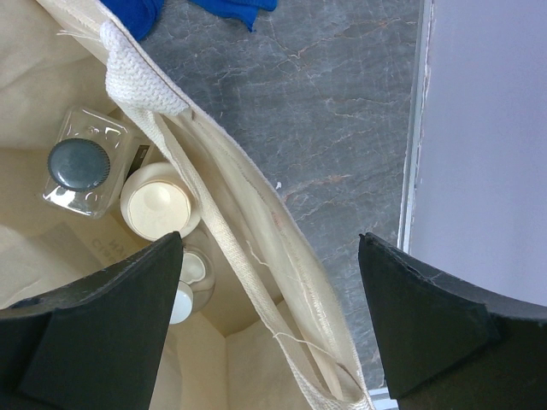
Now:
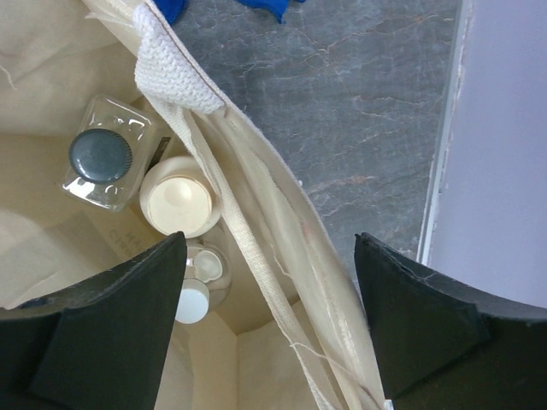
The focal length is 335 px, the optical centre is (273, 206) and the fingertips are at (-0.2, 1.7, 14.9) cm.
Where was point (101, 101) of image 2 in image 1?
[77, 112]
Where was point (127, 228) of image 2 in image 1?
[110, 236]
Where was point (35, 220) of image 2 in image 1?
[17, 230]
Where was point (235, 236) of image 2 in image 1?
[217, 237]
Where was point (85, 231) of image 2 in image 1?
[68, 241]
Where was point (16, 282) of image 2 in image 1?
[1, 289]
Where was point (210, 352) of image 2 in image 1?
[198, 353]
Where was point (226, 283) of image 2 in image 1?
[209, 284]
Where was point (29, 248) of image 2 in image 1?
[11, 257]
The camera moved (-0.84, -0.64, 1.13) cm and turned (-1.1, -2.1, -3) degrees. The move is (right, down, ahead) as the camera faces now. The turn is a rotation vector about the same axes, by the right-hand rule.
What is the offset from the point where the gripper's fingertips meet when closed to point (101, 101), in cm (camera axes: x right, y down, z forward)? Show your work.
Same point in image 1: (77, 112)
Lens distortion: small
With the camera's turn undone = (77, 112) rotated by (1.1, 2.1, 3) degrees = (97, 97)
Disparity in x = 97 − 101 = -4 px, too small to triangulate
Depth ≈ 22.0 cm
Right of the camera = (x − centre x) × depth ÷ focal length = (101 − 273) × 22.0 ÷ 335 = -11.3 cm
Down from the camera = (y − centre y) × depth ÷ focal length = (101 − 206) × 22.0 ÷ 335 = -6.9 cm
From the fingertips = (right, down, depth) − fingertips = (-11.3, -6.9, 22.0) − (-0.2, 1.7, 14.9) = (-11.1, -8.6, 7.1) cm
Between the fingers? no
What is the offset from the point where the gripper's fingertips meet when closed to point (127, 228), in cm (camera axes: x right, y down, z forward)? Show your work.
Same point in image 1: (110, 236)
Lens distortion: small
With the camera's turn undone = (110, 236) rotated by (1.1, 2.1, 3) degrees = (124, 221)
Disparity in y = 221 − 228 = -7 px, too small to triangulate
Depth ≈ 35.4 cm
Right of the camera = (x − centre x) × depth ÷ focal length = (127 − 273) × 35.4 ÷ 335 = -15.4 cm
Down from the camera = (y − centre y) × depth ÷ focal length = (228 − 206) × 35.4 ÷ 335 = 2.3 cm
From the fingertips = (right, down, depth) − fingertips = (-15.4, 2.3, 35.4) − (-0.2, 1.7, 14.9) = (-15.2, 0.6, 20.5) cm
Between the fingers? no
